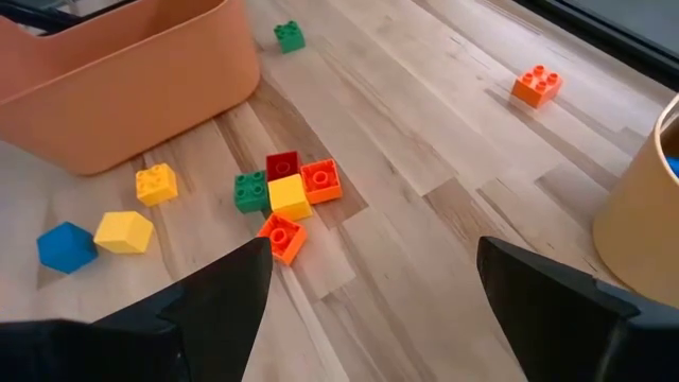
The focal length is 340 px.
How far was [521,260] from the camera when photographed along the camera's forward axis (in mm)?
85

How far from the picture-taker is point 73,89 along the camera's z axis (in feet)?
0.97

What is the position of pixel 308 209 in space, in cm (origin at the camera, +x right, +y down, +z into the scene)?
(-3.4, 1.6, 30.5)

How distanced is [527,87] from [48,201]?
519 mm

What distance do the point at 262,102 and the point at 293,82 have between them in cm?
4.6

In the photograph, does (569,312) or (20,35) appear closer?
(569,312)

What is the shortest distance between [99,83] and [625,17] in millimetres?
547

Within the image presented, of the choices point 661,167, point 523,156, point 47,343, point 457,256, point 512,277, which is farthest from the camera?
point 523,156

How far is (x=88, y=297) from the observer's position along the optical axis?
304mm

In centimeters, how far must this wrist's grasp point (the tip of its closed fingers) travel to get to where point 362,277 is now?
18.1

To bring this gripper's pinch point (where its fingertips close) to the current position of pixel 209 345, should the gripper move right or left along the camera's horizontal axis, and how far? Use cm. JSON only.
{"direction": "left", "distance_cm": 3.8}

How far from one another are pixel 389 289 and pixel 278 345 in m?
0.10

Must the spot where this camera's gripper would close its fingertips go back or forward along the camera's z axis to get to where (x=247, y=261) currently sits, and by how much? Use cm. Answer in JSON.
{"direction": "back", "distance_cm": 2.3}

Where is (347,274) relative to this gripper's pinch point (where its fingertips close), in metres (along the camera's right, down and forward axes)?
(-0.009, 0.050, 0.177)

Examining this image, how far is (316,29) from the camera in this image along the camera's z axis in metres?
0.47

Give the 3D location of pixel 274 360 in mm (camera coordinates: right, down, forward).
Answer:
(-54, 127, 258)

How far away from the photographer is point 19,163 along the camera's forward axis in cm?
40.6

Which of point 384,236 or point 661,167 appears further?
point 384,236

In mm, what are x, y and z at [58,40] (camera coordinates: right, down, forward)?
(-319, -167, 378)

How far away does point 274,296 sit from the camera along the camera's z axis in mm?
283

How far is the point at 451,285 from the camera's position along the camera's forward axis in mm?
270

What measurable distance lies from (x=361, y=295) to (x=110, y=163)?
30.7cm

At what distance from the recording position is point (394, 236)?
11.73 inches

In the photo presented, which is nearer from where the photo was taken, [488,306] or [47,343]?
[47,343]

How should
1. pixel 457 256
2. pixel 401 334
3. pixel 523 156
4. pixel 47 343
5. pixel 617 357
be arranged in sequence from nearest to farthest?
pixel 47 343 < pixel 617 357 < pixel 401 334 < pixel 457 256 < pixel 523 156

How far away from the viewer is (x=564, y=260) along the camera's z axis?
10.59 inches

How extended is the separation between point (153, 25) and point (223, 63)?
0.13m
